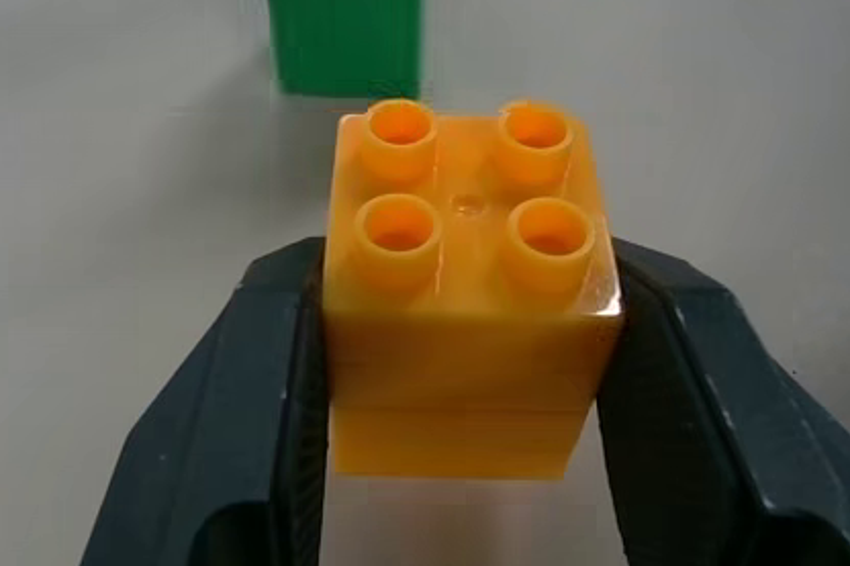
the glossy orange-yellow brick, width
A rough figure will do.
Roughly 31 mm.
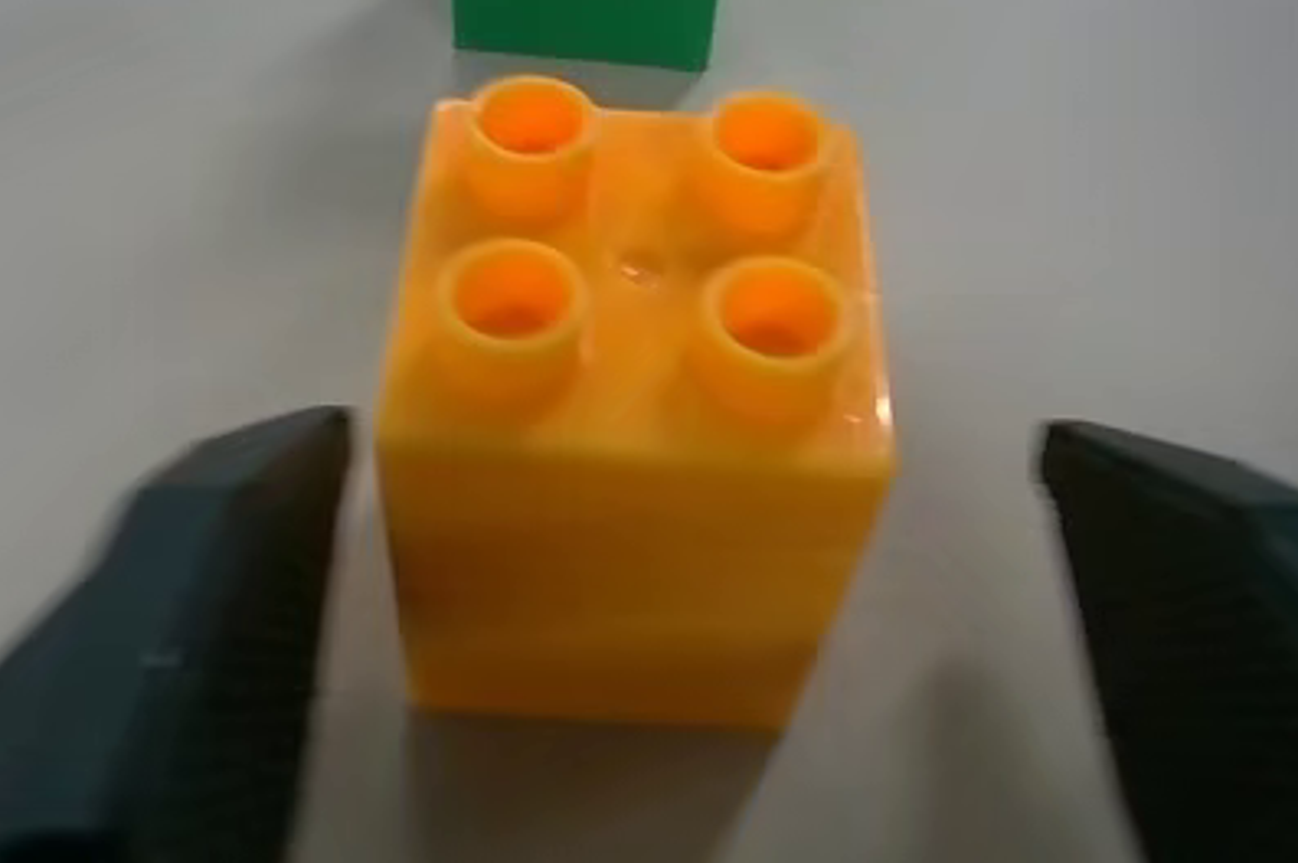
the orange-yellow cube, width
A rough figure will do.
Roughly 32 mm.
